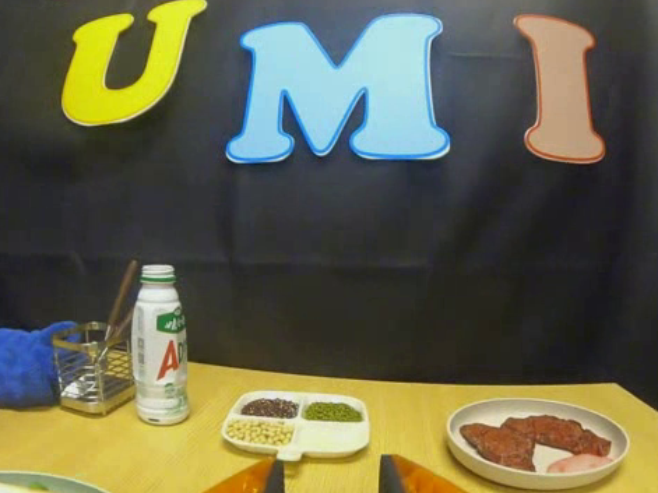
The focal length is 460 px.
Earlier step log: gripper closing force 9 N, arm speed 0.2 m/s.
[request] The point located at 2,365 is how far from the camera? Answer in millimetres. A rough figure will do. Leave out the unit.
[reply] 430
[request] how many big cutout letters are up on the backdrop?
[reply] 3
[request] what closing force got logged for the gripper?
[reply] The logged gripper closing force was 9 N.
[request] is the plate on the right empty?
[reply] No, there's food on it
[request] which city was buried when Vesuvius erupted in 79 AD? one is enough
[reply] Pompeii was buried by the eruption of Vesuvius in 79 AD.
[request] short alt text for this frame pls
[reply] Tabletop with food, a bottle and a wire basket
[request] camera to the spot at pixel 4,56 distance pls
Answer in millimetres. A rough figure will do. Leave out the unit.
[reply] 821
